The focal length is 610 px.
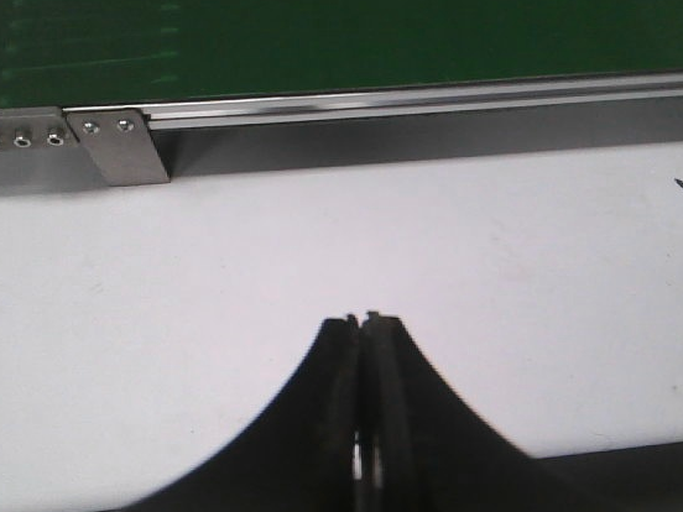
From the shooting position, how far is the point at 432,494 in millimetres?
63

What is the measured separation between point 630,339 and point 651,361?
14mm

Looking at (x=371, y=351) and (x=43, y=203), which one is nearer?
(x=371, y=351)

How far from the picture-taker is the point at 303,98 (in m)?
0.29

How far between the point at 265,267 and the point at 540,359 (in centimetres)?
15.1

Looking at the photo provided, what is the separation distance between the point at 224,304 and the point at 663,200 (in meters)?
0.26

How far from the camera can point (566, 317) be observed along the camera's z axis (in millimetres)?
322

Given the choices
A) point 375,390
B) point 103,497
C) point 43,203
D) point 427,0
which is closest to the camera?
point 375,390

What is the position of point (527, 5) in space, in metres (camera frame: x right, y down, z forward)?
(0.098, -0.132, 0.312)

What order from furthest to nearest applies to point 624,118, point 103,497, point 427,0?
1. point 624,118
2. point 427,0
3. point 103,497

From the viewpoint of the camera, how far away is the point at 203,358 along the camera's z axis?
1.016 ft

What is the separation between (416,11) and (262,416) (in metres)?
0.28

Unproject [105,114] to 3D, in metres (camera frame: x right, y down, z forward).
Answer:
(-0.109, -0.066, 0.284)

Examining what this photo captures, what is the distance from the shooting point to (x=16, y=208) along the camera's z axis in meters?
0.34

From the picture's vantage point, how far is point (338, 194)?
347 millimetres

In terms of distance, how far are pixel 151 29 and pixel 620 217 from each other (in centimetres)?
27.4

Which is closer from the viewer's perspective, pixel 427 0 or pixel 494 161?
pixel 427 0

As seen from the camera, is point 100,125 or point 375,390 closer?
point 375,390

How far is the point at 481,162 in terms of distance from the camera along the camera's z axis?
35.7 cm

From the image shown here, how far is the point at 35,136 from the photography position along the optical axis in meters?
0.29

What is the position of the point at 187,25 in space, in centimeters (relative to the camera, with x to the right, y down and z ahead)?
(-7.7, -11.6, 30.2)

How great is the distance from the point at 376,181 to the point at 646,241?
0.511 ft

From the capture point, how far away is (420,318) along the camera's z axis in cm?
32.1
